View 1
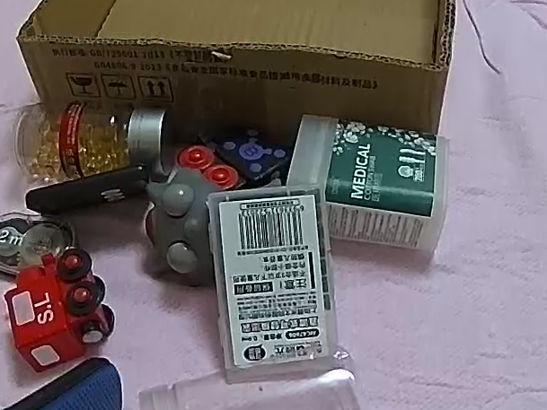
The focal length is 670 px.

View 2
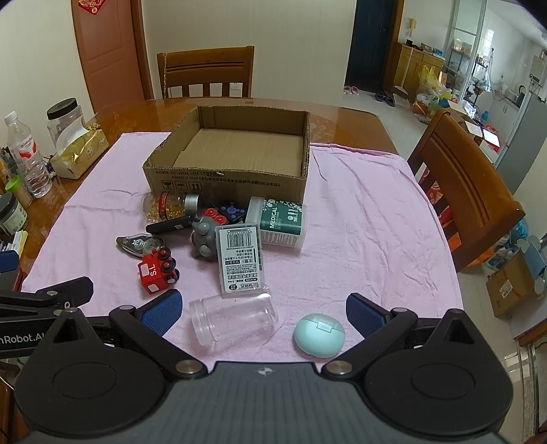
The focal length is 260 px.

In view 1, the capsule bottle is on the left.
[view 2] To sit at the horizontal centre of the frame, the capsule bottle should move right.
